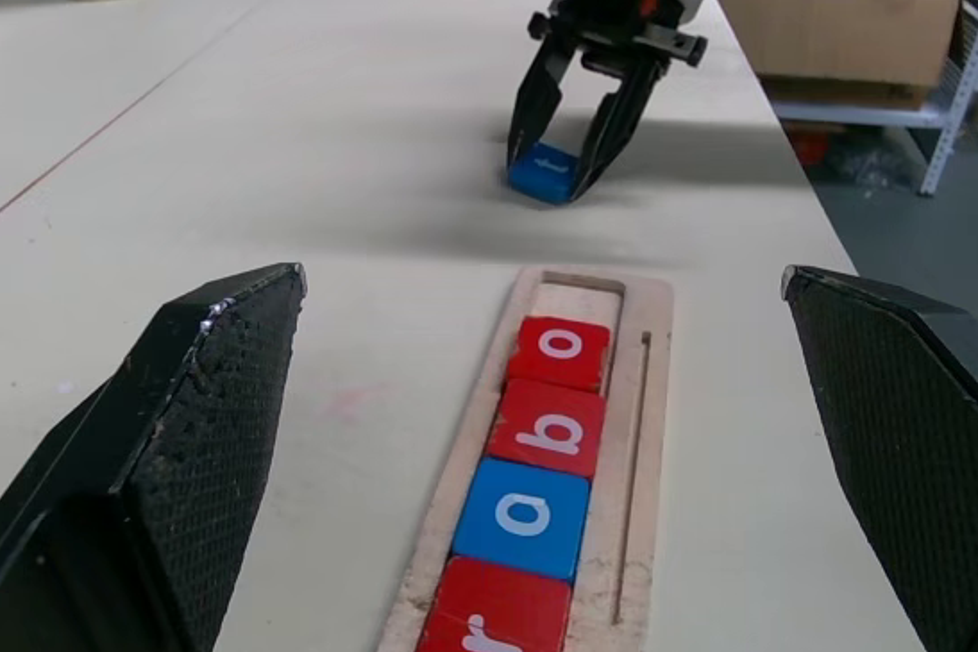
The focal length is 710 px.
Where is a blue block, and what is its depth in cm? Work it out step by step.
Location: (522, 520)
Edge pixels: (467, 503), (581, 531)
Size in pixels = √((581 − 467)² + (531 − 503)²) = 117 px
Physical size ≈ 3.1 cm
Distance = focal length × physical size ÷ size in pixels = 710 × 3.1 ÷ 117 = 18.8 cm
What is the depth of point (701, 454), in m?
0.221
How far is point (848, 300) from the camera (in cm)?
8.7
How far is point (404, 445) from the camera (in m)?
0.225
